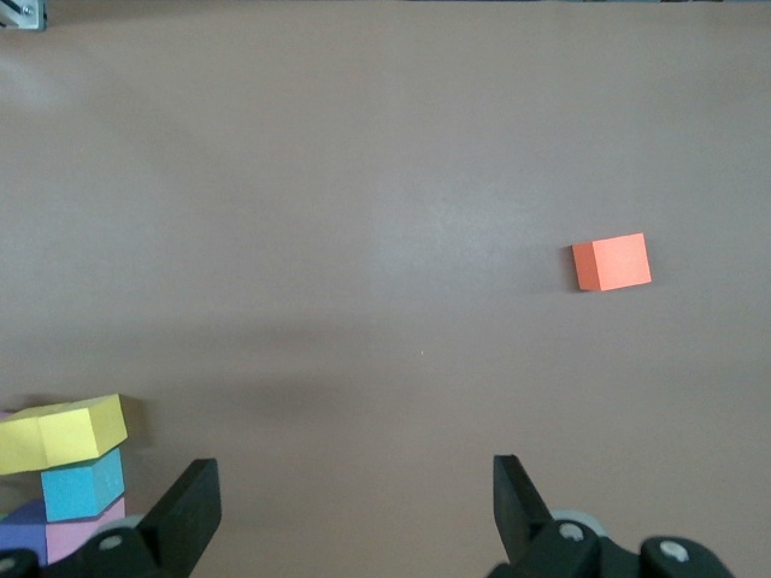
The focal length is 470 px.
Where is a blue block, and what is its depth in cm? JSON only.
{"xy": [78, 490], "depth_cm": 53.5}
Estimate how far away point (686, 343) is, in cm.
60.3
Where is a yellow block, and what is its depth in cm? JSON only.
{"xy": [46, 436], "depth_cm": 53.4}
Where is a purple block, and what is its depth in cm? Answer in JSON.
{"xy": [65, 536], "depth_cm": 54.0}
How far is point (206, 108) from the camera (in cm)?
58.7
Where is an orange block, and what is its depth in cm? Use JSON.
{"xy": [608, 264], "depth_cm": 54.1}
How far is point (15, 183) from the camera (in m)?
0.587
